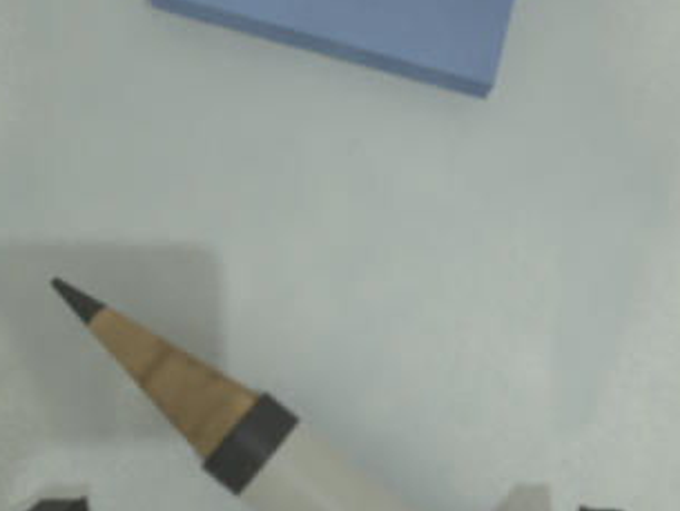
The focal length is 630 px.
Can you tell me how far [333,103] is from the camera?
121 mm

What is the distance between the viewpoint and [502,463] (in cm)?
11.2

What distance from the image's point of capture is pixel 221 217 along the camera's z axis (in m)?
0.118

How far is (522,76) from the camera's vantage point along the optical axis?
12.1cm

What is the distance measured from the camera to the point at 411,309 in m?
0.116

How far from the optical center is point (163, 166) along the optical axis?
119 mm

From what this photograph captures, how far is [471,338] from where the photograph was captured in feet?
0.377

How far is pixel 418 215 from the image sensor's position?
0.387 feet
